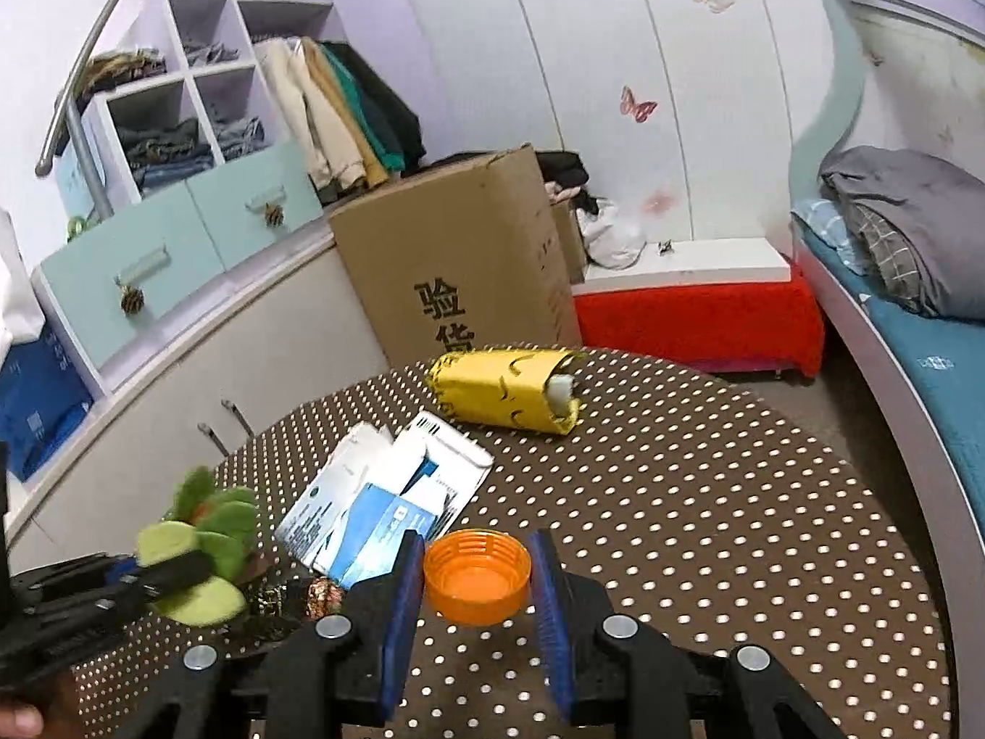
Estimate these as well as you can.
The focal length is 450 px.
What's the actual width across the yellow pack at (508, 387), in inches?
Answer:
2.0in
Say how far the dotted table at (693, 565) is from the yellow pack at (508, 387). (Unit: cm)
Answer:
14.1cm
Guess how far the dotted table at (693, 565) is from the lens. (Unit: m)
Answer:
0.179m
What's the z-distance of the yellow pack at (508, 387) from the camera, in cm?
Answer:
25.8cm
